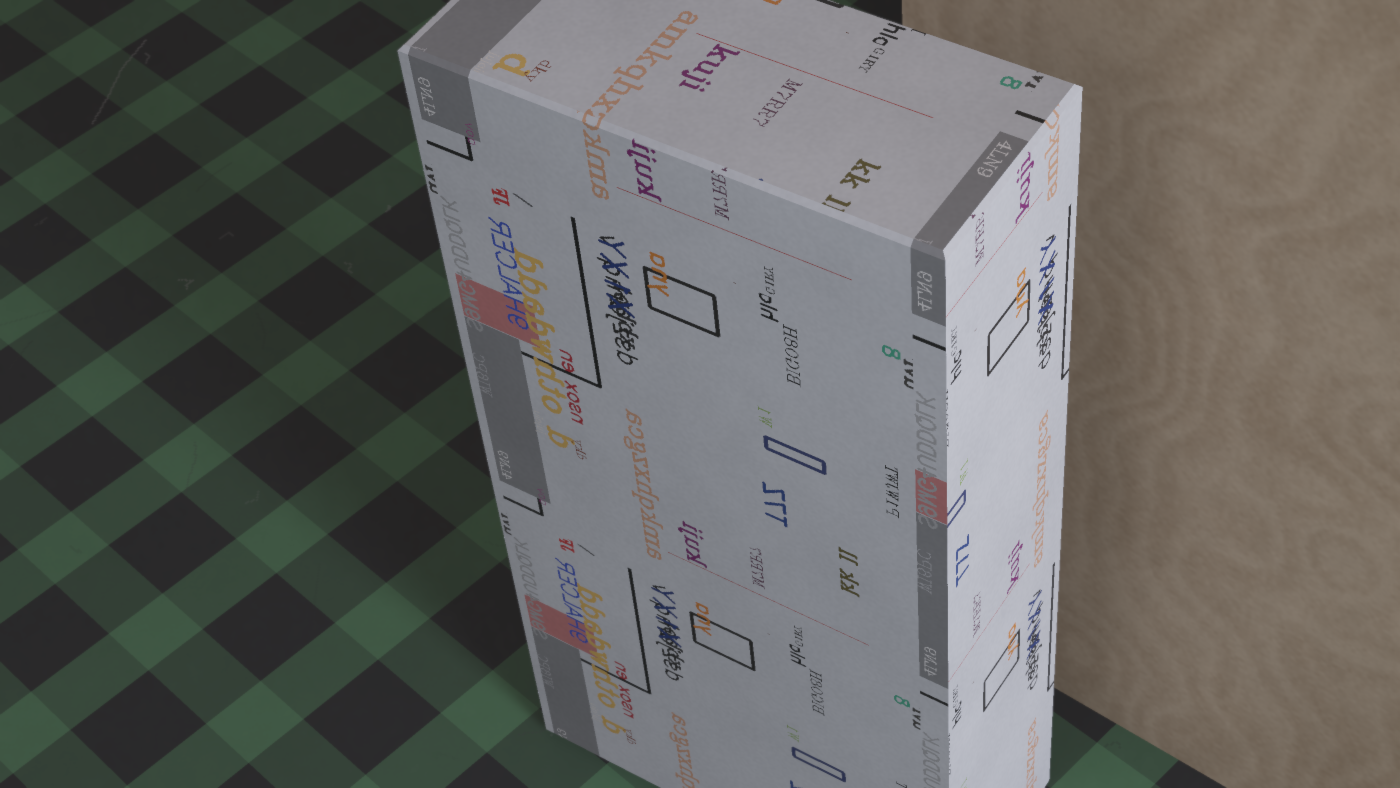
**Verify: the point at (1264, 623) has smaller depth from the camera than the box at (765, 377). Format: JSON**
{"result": false}

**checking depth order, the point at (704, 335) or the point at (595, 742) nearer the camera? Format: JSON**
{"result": "point at (704, 335)"}

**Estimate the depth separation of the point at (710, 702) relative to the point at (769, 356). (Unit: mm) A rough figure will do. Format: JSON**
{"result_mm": 78}

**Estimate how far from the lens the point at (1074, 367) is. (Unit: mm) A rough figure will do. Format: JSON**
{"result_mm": 392}

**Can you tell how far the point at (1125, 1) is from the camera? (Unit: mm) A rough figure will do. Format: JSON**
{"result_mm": 333}

